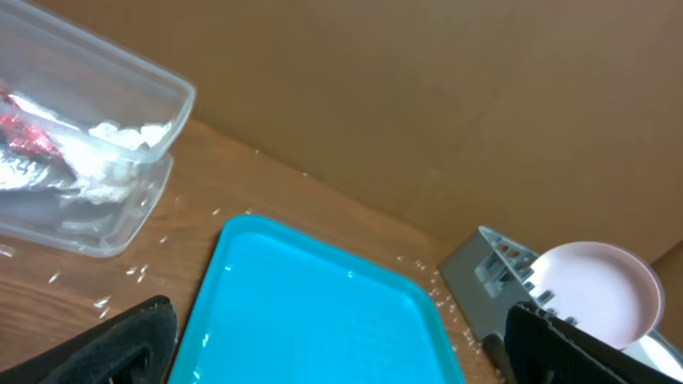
Question: Find the real distance, not the image one, between the spot at [378, 104] and the spot at [17, 235]. Tell me briefly.
Answer: The Euclidean distance from the spot at [378, 104] to the spot at [17, 235] measures 0.482 m.

Question: Find the depth of the spot at [504, 213]. Tell me briefly.
Answer: In camera coordinates, the spot at [504, 213] has a depth of 0.726 m.

Question: the depth at the spot at [646, 350]? Tell me briefly.
Answer: Relative to the camera, the spot at [646, 350] sits at a depth of 0.591 m.

Question: Give me the depth of the spot at [666, 145]. Tell me briefly.
Answer: Measured from the camera, the spot at [666, 145] is 0.675 m away.

Question: What's the z-distance of the spot at [609, 150] from the camera? Tell me briefly.
Answer: The distance between the lens and the spot at [609, 150] is 0.670 m.

Question: Guess how far the spot at [17, 235] is from the lens. Tell me briefly.
Answer: The spot at [17, 235] has a depth from the camera of 0.258 m.

